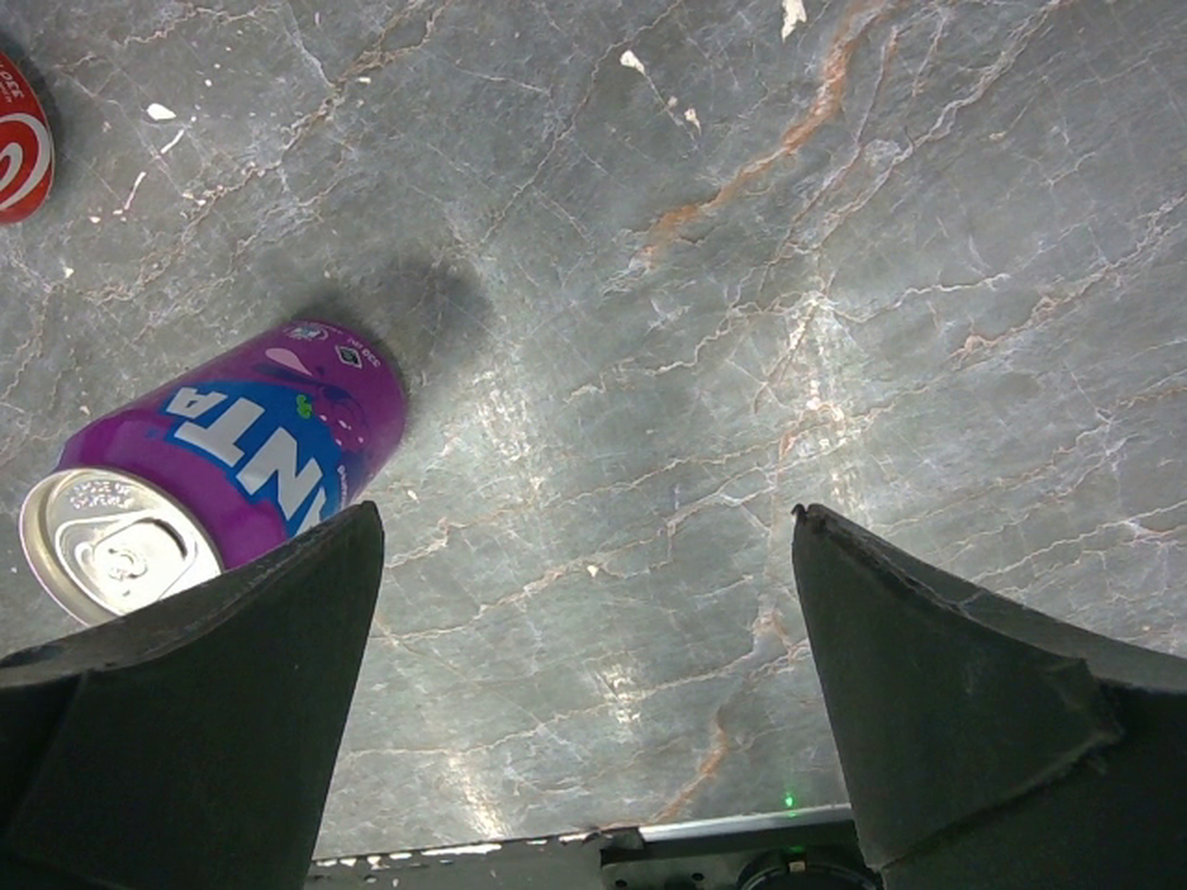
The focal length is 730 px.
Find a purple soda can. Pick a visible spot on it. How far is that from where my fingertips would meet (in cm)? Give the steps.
Where the fingertips would meet: pixel (584, 529), depth ≈ 14.9 cm
Purple soda can: pixel (253, 445), depth ≈ 18.9 cm
Forward = object depth - fingertip depth = 18.9 - 14.9 = 4.0 cm
Right of the fingertips ≈ -8.7 cm
Down from the fingertips ≈ -1.7 cm
Straight-line distance = √(forward² + right² + down²) = √(4.0² + (-8.7)² + (-1.7)²) = 9.7 cm
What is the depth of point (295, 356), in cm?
23.0
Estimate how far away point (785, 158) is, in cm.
22.4
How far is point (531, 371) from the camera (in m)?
0.27
